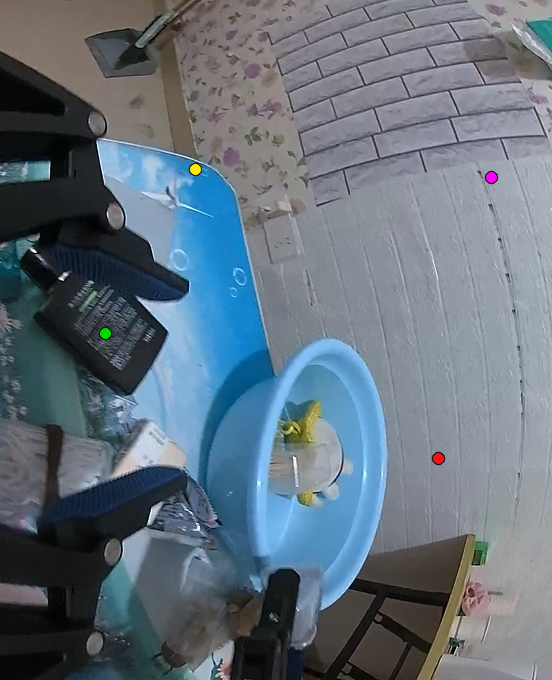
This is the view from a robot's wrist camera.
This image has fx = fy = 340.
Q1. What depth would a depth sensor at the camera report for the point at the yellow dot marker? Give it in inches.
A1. 12.8 inches.

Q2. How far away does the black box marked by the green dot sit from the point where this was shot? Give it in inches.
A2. That's 7.9 inches.

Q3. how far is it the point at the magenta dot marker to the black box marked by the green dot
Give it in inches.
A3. It's about 28.9 inches.

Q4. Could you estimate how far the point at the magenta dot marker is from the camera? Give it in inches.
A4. Depth: 21.2 inches.

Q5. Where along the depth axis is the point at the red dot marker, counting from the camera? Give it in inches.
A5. 27.9 inches.

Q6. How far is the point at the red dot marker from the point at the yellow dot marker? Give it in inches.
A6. Straight line: 30.3 inches.

